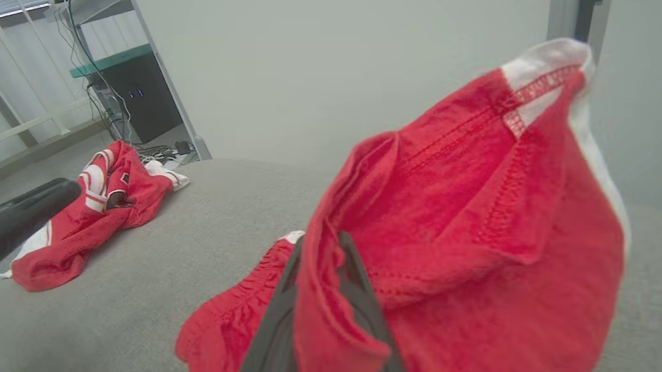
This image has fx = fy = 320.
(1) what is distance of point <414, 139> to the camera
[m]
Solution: 0.125 m.
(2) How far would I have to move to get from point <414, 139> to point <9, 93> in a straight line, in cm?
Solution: 316.0 cm.
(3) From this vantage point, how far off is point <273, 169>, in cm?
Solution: 48.1 cm.
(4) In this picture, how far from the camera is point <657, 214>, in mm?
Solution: 255 mm.
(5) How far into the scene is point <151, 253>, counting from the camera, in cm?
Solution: 32.6 cm.
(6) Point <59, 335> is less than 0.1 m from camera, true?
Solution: No.
